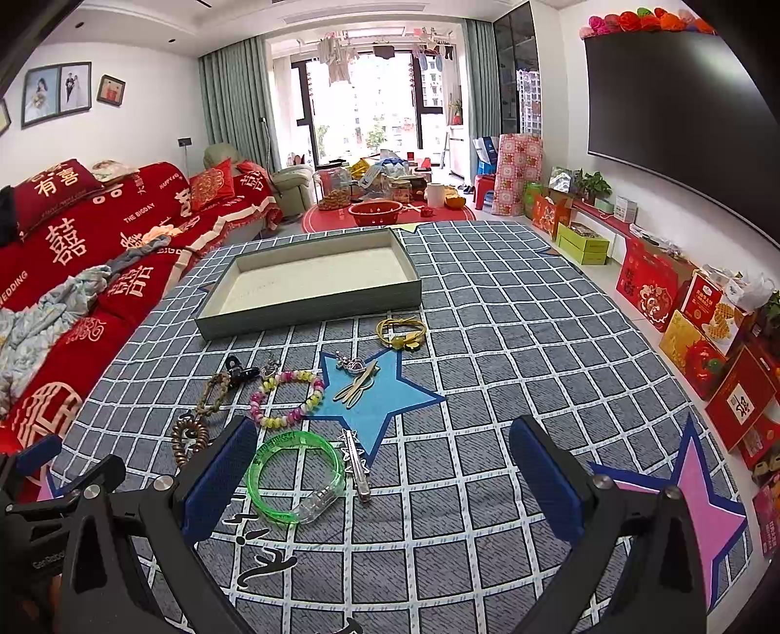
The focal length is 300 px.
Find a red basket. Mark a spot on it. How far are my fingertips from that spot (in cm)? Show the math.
Where the fingertips would meet: at (384, 416), depth ≈ 12.9 cm
Red basket: at (378, 214), depth ≈ 88.2 cm
Forward = object depth - fingertip depth = 88.2 - 12.9 = 75.3 cm
Right of the fingertips ≈ -1.3 cm
Down from the fingertips ≈ -40.4 cm
Straight-line distance = √(forward² + right² + down²) = √(75.3² + (-1.3)² + (-40.4)²) = 85.5 cm
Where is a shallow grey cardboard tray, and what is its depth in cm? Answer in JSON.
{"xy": [399, 296], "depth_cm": 35.4}
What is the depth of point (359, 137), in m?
4.03
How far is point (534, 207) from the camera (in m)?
2.15
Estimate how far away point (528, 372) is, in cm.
26.5
